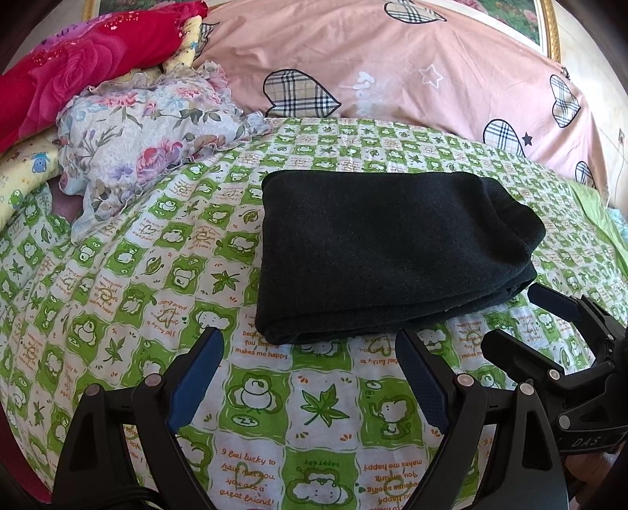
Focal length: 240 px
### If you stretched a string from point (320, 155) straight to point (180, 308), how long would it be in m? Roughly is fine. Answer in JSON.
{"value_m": 0.32}

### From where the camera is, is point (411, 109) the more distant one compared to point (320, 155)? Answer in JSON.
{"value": true}

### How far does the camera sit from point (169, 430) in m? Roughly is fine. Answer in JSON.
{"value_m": 0.05}

